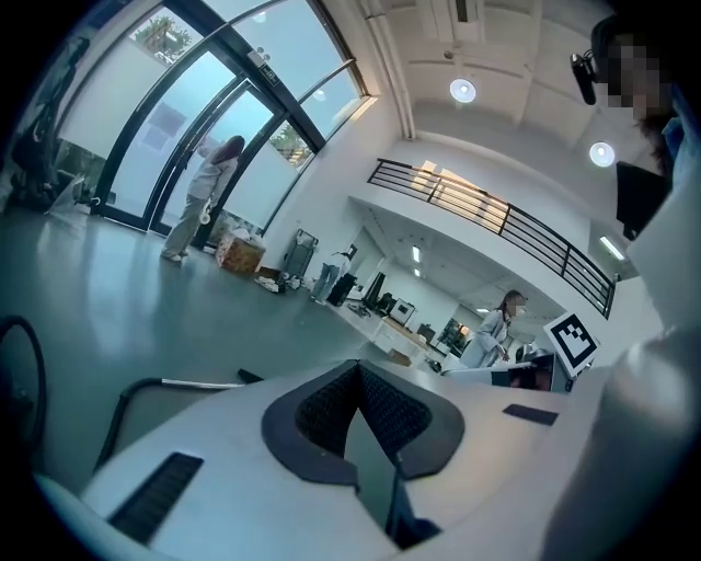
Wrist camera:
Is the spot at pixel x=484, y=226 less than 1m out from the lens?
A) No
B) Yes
A
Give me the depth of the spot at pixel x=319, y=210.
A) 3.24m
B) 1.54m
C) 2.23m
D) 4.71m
A
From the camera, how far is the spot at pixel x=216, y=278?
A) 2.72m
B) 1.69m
B
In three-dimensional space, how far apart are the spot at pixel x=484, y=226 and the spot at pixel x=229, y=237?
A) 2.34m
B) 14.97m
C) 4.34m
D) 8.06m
C
